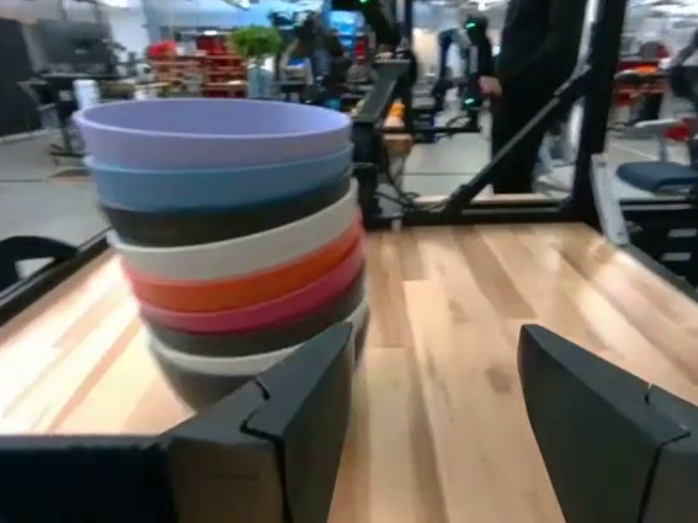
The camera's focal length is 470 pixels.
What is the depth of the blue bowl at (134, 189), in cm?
23.6
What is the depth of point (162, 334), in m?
0.265
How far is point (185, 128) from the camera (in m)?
0.317
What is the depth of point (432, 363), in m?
0.413
